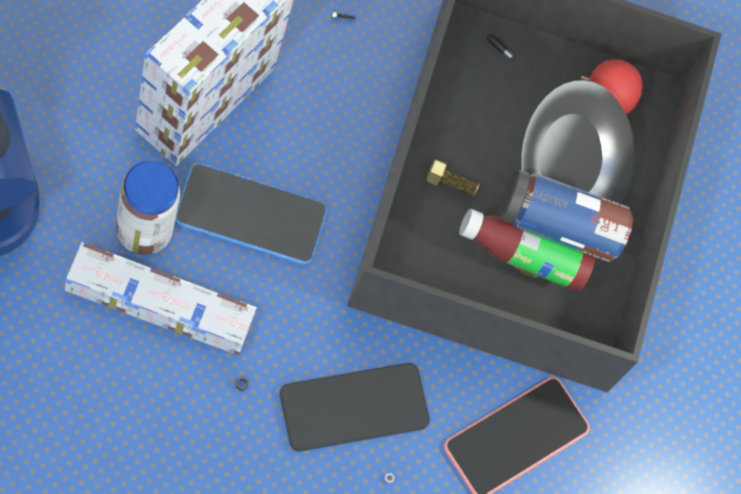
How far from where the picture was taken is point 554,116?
7.426ft

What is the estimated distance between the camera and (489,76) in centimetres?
237.7

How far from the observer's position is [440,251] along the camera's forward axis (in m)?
2.30

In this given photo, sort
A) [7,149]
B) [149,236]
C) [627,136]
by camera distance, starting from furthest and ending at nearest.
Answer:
[627,136] > [149,236] > [7,149]

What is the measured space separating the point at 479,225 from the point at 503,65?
9.90 inches

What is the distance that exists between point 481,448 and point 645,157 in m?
0.40

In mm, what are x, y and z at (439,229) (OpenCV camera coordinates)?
(76, -19, 2305)

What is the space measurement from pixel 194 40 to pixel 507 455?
0.55 m

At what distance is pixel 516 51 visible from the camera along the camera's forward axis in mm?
2393

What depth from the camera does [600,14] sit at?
2333 millimetres

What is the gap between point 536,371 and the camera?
7.451 feet

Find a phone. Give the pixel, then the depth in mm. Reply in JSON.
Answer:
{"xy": [353, 407], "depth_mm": 2216}

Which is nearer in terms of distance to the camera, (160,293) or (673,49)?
(160,293)

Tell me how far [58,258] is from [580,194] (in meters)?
0.56

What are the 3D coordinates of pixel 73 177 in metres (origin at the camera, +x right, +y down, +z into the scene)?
(-0.322, -0.076, 2.261)

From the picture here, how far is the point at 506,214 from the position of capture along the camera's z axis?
86.07 inches

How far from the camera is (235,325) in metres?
2.19

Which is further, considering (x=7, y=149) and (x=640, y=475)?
(x=640, y=475)
